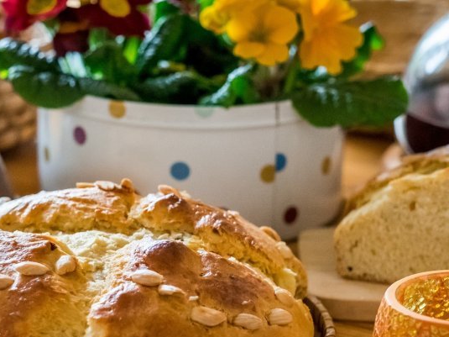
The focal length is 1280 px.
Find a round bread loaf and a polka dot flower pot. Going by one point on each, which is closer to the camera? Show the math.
Round bread loaf: at (102, 308), depth ~ 71.3 cm
Polka dot flower pot: at (200, 155), depth ~ 94.7 cm
Comparison: 71.3 < 94.7
Answer: round bread loaf
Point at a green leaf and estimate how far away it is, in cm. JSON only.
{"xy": [352, 102], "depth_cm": 95.1}
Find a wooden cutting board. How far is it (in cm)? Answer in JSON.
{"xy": [334, 284], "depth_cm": 89.0}
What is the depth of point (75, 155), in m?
0.990
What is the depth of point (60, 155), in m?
1.004
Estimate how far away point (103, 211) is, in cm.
80.2
